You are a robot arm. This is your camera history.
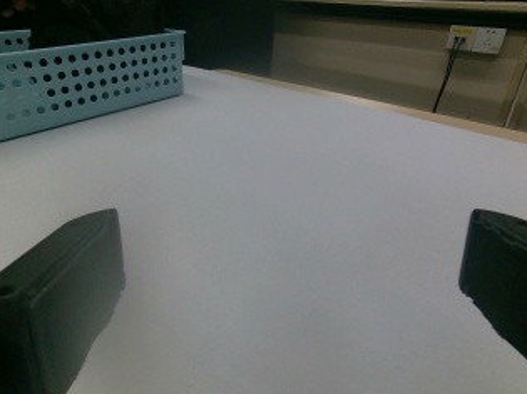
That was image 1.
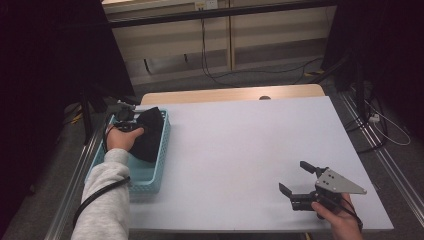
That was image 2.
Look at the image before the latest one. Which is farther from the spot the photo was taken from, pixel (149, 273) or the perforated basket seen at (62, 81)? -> perforated basket seen at (62, 81)
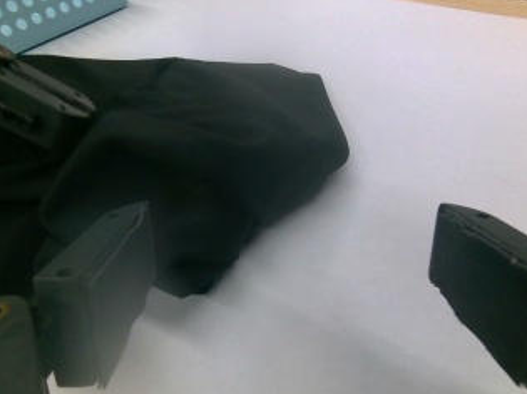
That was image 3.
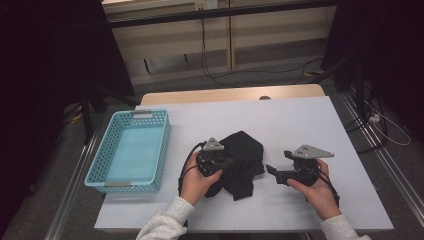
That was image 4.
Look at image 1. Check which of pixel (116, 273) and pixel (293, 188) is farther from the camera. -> pixel (293, 188)
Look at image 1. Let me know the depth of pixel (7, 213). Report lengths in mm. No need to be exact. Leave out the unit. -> 264
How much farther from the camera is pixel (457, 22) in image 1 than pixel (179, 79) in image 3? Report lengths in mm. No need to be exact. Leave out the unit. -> 996
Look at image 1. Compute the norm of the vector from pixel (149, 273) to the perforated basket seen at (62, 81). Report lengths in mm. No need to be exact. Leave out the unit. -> 287
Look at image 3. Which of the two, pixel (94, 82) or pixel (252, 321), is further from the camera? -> pixel (94, 82)
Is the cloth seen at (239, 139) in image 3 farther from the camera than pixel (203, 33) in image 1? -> No
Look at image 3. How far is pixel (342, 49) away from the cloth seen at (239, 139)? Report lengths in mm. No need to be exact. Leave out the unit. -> 172
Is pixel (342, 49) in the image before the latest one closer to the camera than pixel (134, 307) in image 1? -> No
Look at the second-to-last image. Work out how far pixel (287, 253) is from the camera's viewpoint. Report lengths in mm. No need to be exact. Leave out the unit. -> 164
